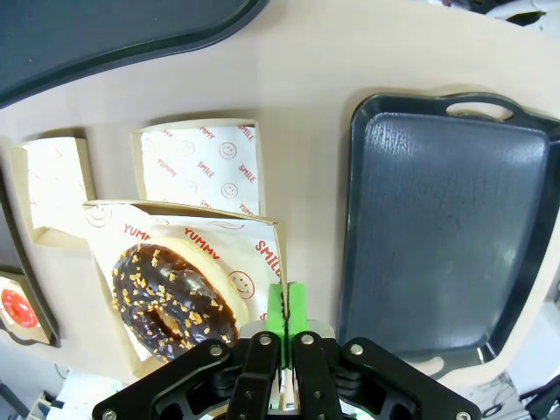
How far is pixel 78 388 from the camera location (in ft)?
2.011

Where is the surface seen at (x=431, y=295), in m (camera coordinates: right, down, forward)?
(0.193, 0.102, 0.377)

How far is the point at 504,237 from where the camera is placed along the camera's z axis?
1.109ft

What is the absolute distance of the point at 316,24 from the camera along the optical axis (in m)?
0.248

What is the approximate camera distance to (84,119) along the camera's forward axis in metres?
0.298

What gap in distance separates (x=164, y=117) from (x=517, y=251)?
1.520 ft

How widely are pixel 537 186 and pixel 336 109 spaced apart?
277mm

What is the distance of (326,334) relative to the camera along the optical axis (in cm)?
10.7

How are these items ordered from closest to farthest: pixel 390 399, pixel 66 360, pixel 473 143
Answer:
pixel 390 399
pixel 473 143
pixel 66 360

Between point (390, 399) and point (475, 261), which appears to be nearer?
point (390, 399)

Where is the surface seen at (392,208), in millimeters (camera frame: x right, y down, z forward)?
(116, -9, 329)

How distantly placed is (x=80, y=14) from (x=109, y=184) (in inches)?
8.02

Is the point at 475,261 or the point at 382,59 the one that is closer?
the point at 382,59

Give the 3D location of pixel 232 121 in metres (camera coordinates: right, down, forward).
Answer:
(-0.050, -0.092, 0.292)

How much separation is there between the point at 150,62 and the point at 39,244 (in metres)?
0.300

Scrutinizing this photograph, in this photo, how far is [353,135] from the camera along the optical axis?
0.281 metres

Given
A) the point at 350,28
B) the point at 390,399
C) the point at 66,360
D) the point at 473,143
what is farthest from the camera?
the point at 66,360

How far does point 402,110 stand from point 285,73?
11.7 cm

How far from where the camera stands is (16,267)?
402mm

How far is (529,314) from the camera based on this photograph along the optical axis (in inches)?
15.87

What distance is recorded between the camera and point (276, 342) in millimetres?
101

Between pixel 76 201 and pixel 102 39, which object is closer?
pixel 102 39

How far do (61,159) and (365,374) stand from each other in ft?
1.297
